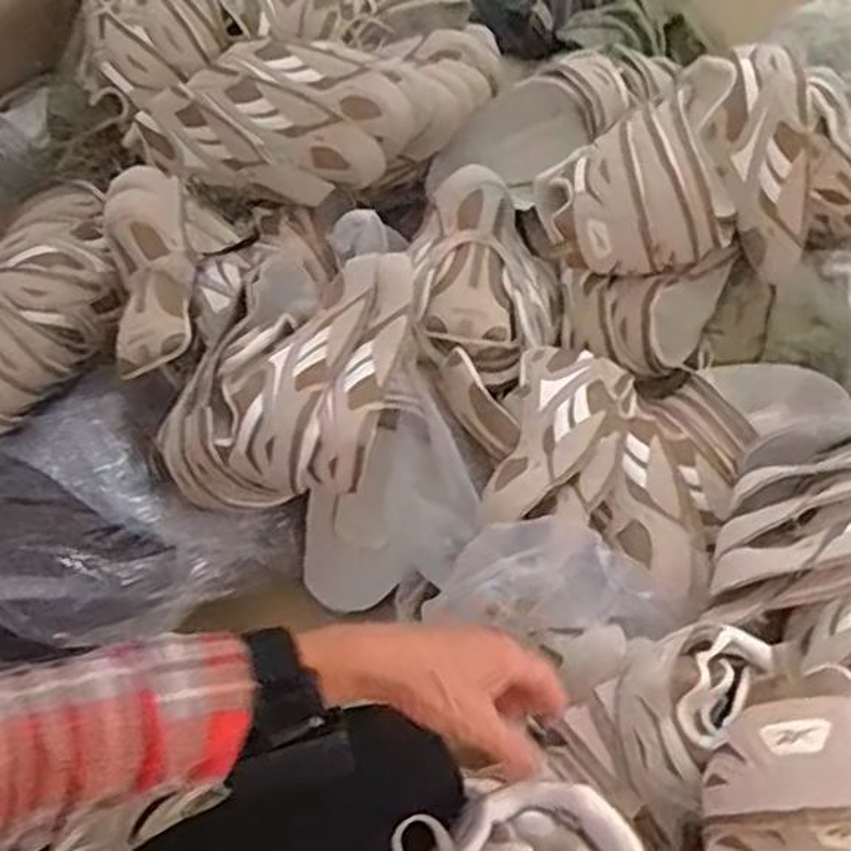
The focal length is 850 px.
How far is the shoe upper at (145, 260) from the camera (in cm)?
89.7
